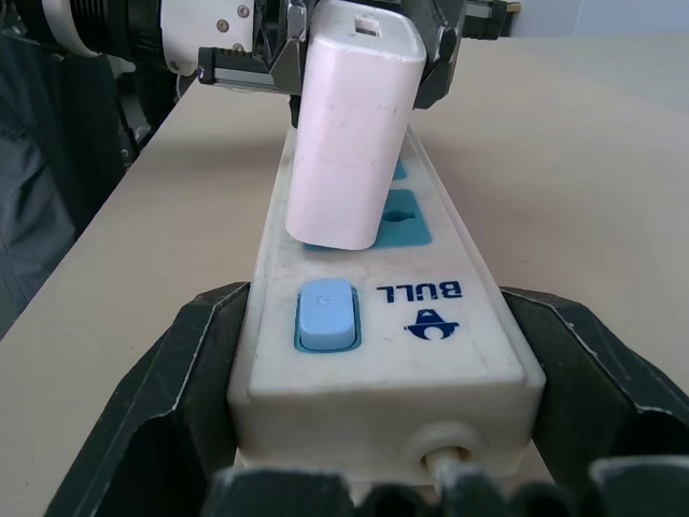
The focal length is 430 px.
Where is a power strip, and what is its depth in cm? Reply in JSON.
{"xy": [441, 372], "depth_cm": 7.3}
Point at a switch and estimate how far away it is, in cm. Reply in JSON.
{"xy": [326, 323], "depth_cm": 7.9}
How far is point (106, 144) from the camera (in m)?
0.787
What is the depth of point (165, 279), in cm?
17.9
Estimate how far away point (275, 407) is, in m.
0.072
